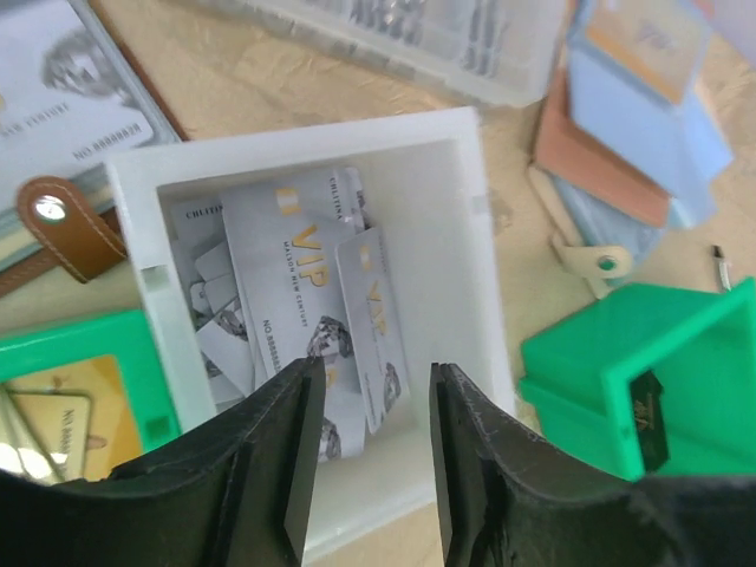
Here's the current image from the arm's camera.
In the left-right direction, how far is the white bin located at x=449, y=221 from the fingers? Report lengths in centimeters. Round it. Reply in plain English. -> The arm's lateral step to align the jaws with the white bin located at x=449, y=221 is 3 centimetres to the right.
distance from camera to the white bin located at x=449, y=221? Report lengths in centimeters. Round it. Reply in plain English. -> The z-distance from the camera to the white bin located at x=449, y=221 is 20 centimetres.
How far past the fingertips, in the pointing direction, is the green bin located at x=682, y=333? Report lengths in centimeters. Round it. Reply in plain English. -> Counting only the direction the gripper points, the green bin located at x=682, y=333 is ahead of the jaw tips by 7 centimetres.
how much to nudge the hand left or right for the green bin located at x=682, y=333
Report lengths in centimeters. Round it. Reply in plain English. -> The left-right offset of the green bin located at x=682, y=333 with respect to the end effector is 15 centimetres to the right.
